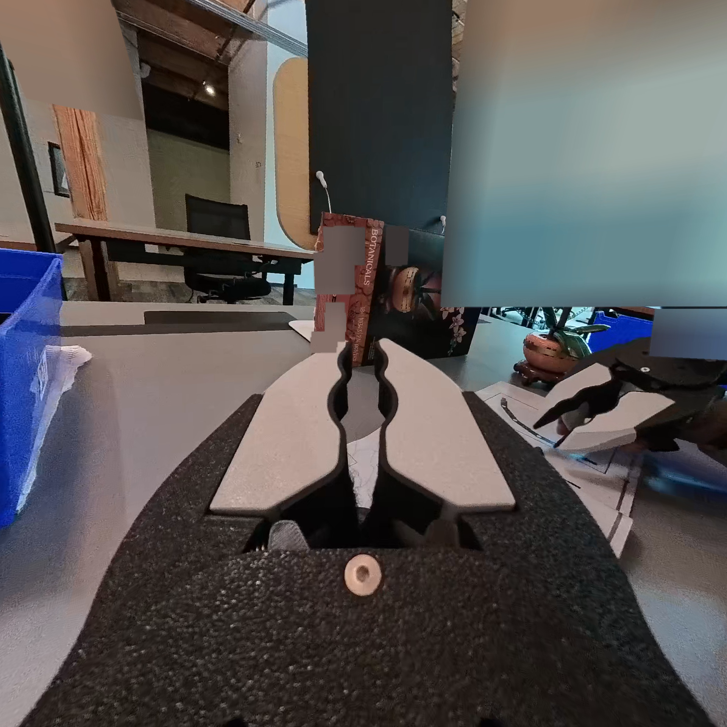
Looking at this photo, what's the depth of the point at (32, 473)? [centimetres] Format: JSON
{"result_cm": 18.7}
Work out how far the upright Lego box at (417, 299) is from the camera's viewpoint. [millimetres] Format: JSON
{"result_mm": 441}
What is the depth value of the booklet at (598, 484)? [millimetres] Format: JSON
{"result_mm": 262}
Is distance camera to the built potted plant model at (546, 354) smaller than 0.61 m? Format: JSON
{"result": true}
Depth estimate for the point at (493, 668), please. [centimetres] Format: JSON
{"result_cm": 4.0}
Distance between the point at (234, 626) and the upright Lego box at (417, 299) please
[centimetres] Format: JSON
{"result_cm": 42.9}
